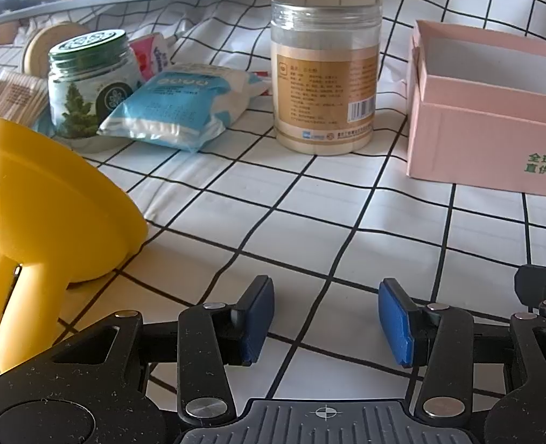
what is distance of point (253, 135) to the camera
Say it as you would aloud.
Twenty-nine centimetres.
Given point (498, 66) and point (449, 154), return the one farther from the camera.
Point (498, 66).
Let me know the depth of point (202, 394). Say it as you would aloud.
Seven centimetres.
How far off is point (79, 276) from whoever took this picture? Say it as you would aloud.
Sixteen centimetres.
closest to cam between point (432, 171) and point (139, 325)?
Point (139, 325).
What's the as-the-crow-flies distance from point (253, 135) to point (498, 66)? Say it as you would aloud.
Twenty-five centimetres.
